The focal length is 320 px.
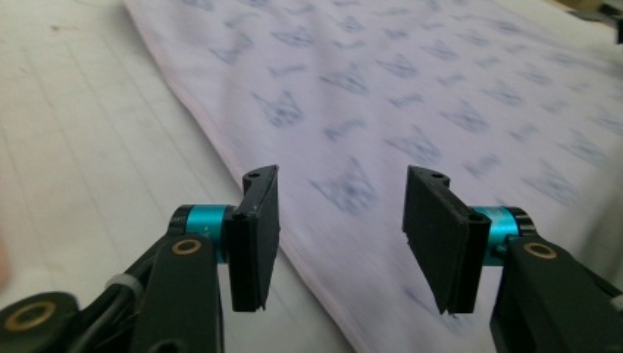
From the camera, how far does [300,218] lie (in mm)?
141

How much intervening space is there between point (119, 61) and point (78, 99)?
0.037m

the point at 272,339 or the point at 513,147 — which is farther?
the point at 513,147

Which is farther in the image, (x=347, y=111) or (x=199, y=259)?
(x=347, y=111)

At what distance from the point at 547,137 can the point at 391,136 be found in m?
0.115

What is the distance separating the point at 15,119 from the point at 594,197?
1.001ft

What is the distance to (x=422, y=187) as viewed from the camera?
3.62 inches

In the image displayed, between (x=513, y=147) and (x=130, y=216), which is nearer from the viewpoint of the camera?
(x=130, y=216)

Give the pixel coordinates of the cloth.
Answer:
(412, 111)

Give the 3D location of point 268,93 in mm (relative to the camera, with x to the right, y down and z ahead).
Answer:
(-26, -49, 190)

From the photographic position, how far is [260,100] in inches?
7.26

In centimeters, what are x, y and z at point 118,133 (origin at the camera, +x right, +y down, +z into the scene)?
(-9.3, -2.1, 15.2)

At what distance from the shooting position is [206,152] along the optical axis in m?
0.154

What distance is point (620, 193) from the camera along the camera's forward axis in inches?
7.48

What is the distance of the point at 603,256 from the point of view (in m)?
0.159

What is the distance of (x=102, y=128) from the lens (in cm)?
15.2

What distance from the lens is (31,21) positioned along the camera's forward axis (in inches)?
7.62

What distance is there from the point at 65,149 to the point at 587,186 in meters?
0.279
